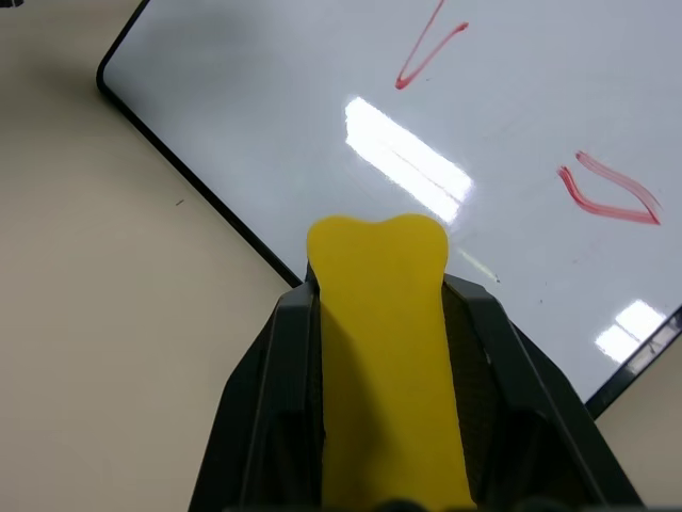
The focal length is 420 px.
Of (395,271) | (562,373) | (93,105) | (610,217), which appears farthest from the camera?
(93,105)

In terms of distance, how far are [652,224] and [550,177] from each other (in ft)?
0.122

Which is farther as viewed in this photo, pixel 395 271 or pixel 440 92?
pixel 440 92

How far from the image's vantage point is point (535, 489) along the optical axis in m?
0.063

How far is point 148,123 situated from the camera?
22.6 cm

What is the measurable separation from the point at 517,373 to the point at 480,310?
0.051 ft

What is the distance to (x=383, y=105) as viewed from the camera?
179mm

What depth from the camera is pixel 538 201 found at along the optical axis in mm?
157

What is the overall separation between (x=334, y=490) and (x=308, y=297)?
0.037 metres

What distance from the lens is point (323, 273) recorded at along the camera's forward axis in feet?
0.313

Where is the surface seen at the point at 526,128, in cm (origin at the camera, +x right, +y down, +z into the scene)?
(7.3, -4.9, 16.0)

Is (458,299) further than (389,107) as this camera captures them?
No

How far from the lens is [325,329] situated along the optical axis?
0.291 feet

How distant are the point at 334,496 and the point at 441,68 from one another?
0.523ft

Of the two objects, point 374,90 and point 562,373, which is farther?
point 374,90

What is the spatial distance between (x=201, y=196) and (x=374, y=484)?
0.559 feet

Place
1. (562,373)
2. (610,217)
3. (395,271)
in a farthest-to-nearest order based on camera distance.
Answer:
1. (610,217)
2. (395,271)
3. (562,373)

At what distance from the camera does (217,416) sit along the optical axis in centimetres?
6.3

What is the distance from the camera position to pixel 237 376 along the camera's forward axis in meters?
0.068

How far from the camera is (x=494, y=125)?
163mm

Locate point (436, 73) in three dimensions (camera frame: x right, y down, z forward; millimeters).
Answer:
(41, -75, 172)

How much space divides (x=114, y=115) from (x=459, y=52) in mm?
186

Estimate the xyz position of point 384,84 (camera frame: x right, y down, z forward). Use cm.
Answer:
(2.1, -7.3, 17.9)
